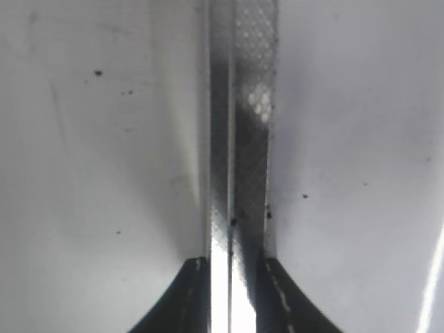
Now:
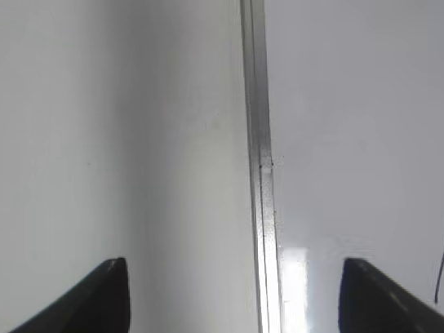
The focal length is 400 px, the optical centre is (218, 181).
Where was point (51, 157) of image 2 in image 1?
out of view
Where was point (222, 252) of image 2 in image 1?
out of view
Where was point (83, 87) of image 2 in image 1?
out of view
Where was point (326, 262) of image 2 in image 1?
out of view
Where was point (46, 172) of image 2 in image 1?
out of view
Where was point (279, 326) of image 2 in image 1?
out of view
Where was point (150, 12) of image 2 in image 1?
out of view
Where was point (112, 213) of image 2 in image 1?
out of view
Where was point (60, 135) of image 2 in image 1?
out of view
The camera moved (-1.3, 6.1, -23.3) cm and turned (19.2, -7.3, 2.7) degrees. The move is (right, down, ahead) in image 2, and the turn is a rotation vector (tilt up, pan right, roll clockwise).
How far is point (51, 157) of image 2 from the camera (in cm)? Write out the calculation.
In image 1: out of view, so can't triangulate
Estimated depth ≈ 34.7 cm
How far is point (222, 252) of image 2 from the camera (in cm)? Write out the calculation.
In image 1: out of view, so can't triangulate
Estimated depth ≈ 34.8 cm
